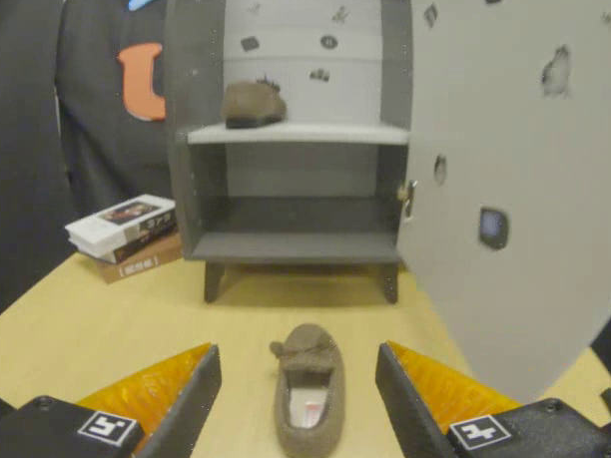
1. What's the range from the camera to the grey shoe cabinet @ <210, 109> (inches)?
approx. 22.3 in
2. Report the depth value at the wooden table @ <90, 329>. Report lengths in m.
approx. 0.473 m
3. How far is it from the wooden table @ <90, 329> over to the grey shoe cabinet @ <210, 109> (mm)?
approx. 523 mm
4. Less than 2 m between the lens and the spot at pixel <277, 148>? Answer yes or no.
yes
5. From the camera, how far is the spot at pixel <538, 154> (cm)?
approx. 19.7 cm
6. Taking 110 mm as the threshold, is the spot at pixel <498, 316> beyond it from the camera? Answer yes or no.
yes
